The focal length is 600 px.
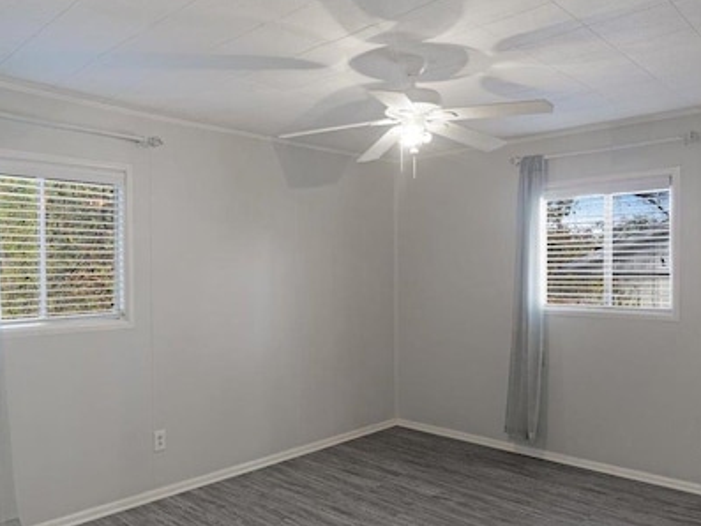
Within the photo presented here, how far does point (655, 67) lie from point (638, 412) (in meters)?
2.42

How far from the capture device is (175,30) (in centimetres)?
257

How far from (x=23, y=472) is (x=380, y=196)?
144 inches

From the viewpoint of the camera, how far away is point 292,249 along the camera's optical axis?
16.0ft

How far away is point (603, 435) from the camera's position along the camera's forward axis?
4.48 meters

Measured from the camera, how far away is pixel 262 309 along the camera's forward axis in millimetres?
4655

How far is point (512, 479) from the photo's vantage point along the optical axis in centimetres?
432

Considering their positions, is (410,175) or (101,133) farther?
(410,175)

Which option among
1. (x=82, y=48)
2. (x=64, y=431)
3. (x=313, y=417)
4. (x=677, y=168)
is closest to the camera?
(x=82, y=48)

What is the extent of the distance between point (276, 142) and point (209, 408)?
6.90ft

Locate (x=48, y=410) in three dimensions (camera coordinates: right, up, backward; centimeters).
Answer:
(-177, -86, -344)

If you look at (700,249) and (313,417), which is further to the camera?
(313,417)

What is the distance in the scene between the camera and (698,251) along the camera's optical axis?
160 inches

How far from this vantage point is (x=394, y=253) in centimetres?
582

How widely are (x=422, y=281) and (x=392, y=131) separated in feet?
8.61

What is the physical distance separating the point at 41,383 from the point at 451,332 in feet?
11.0

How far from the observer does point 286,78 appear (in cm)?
321

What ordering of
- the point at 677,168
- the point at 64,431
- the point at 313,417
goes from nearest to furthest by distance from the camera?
the point at 64,431 → the point at 677,168 → the point at 313,417

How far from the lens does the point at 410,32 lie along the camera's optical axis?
261 cm

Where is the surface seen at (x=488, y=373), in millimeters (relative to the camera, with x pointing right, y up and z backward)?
(1174, -945, -5128)

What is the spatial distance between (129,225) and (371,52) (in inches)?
77.5

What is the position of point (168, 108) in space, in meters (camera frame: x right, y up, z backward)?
(-1.17, 0.99, -3.84)
